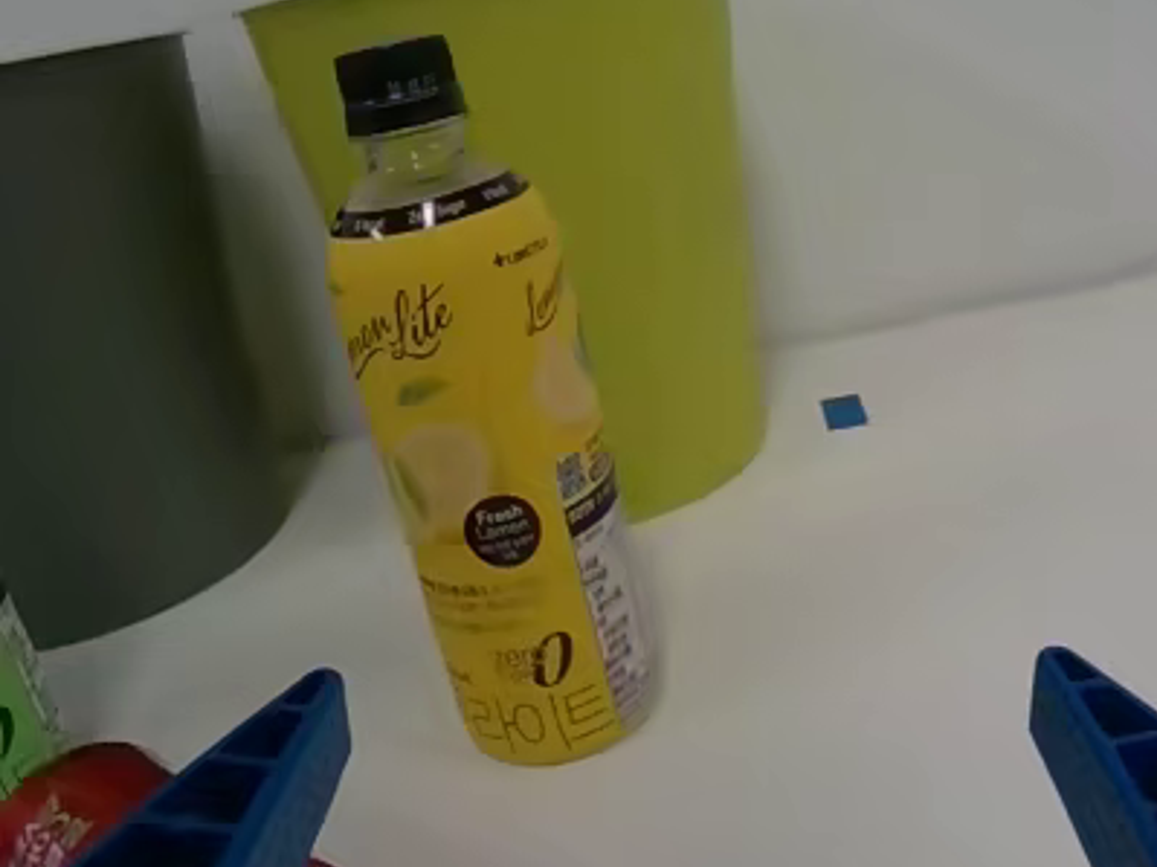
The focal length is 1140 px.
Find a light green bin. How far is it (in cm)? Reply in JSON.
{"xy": [624, 189], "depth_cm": 42.5}
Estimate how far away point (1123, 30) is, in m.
0.592
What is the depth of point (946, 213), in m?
0.623
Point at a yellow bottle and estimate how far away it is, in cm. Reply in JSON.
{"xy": [494, 447], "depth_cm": 29.7}
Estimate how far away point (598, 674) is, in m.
0.327
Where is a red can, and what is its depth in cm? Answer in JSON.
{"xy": [82, 807], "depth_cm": 26.9}
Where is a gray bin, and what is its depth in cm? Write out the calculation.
Location: (120, 361)
Opposite edges: (160, 36), (160, 610)
Size in pixels = 610 - 36 = 574 px
Real size ~ 23.8 cm
Distance from the camera = focal length * real size / size in pixels = 1140 * 23.8 / 574 = 47.3 cm
